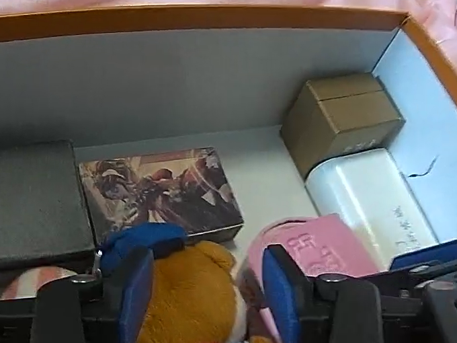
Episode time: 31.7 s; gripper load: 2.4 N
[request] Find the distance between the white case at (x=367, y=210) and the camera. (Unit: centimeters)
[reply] Maybe 31.2 cm.
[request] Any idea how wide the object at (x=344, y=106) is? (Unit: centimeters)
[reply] About 5.5 cm.
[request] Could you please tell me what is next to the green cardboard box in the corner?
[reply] The cardboard box in the corner is actually brown rather than green, and a white case is next to it.
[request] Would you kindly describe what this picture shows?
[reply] A gripper with blue-padded fingers is held over a large box with a pale interior, which contains a brown and blue plush toy, a pink item, a white case and several small boxes.
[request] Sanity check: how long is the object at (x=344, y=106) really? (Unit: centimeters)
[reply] I'd guess 8.2 cm.
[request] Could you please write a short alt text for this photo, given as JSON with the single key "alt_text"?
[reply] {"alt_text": "A gripper reaching over a plush toy inside an orange-rimmed box that also holds several smaller boxes and a pink item"}
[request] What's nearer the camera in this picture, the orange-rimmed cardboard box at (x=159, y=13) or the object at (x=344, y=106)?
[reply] The orange-rimmed cardboard box, I think.
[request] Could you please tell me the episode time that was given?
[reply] The episode time given is 31.7 s.
